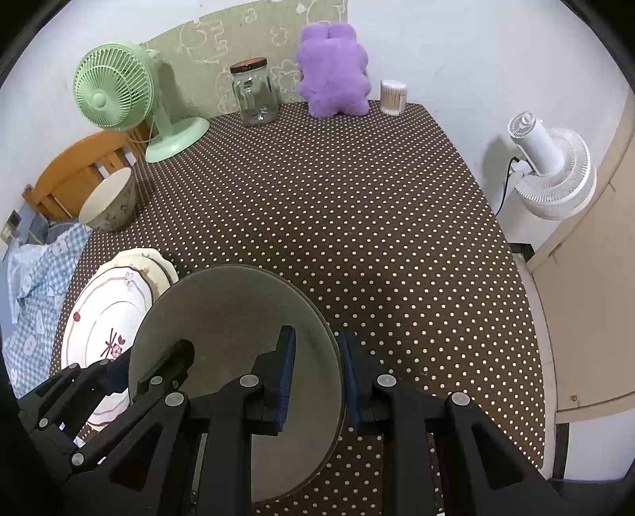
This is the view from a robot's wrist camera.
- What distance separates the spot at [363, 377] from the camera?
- about 3.2 inches
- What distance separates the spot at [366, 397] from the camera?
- about 2.9 inches
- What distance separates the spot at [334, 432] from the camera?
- about 3.2 inches
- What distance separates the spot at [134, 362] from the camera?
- about 4.2 inches
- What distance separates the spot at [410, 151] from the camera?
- about 13.4 inches
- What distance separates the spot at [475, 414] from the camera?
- about 2.2 inches
